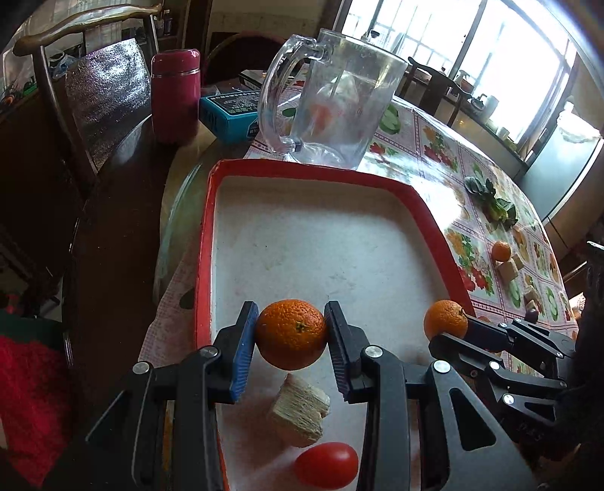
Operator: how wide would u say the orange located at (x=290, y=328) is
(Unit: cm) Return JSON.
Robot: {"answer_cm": 3.4}
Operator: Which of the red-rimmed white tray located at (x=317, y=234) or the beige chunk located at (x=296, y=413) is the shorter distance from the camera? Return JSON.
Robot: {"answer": "beige chunk"}
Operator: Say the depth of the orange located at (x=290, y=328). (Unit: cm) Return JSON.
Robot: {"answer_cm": 9.9}
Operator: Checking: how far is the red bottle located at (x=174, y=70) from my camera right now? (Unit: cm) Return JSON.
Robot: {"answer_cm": 19.4}
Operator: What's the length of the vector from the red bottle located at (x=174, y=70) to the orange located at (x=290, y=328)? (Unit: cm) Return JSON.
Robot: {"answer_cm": 30.1}
